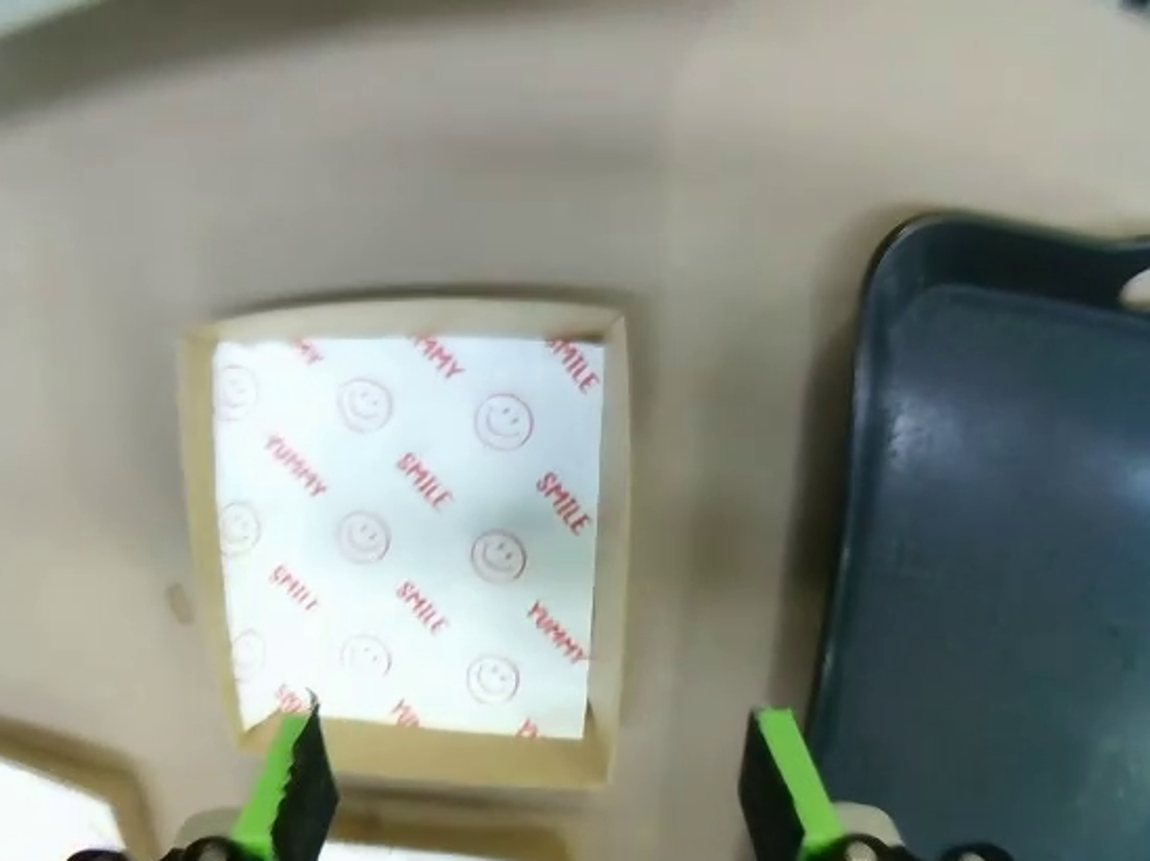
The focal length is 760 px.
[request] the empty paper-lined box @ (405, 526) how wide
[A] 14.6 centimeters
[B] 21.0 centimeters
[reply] [A] 14.6 centimeters
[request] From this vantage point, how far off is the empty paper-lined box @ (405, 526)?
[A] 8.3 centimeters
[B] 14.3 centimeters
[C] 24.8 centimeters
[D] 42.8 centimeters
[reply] [C] 24.8 centimeters
